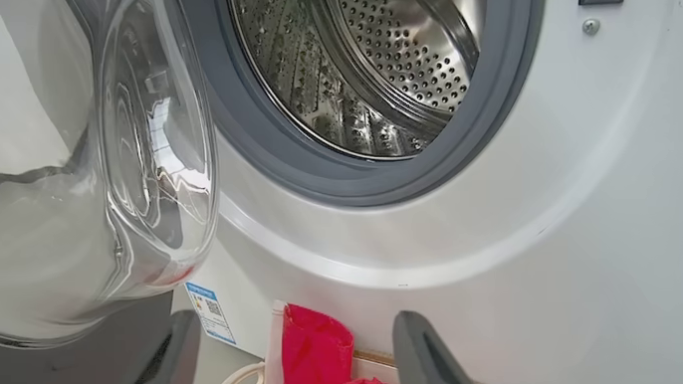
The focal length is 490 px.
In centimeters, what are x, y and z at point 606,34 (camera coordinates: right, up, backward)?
(14.5, 8.5, -31.0)

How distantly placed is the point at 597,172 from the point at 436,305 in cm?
17.5

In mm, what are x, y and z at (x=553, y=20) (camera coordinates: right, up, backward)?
(121, 97, -323)

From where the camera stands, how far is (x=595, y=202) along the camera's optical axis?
0.334 metres

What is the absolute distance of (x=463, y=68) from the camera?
29.06 inches

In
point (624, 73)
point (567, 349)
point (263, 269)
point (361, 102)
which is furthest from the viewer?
point (361, 102)

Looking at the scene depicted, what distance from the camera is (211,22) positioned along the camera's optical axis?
512 mm

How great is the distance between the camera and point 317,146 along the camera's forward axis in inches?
21.70

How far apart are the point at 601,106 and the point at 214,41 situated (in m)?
0.357

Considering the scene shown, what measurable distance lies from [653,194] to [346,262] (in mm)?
268

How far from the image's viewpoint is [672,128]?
297mm

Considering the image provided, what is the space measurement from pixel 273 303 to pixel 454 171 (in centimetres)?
29.3

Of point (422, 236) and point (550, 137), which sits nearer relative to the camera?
point (550, 137)

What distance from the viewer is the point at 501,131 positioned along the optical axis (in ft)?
1.213

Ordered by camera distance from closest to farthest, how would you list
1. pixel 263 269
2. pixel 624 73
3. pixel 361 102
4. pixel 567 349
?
1. pixel 624 73
2. pixel 567 349
3. pixel 263 269
4. pixel 361 102

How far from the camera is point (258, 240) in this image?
1.781ft

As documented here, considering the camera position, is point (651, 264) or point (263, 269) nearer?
point (651, 264)

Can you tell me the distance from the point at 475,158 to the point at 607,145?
89mm

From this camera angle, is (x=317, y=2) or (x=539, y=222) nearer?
(x=539, y=222)

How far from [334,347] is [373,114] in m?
0.384

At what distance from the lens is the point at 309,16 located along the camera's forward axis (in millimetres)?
789

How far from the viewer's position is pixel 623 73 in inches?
12.26

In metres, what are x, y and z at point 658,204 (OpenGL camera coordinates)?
(0.186, -0.009, -0.316)
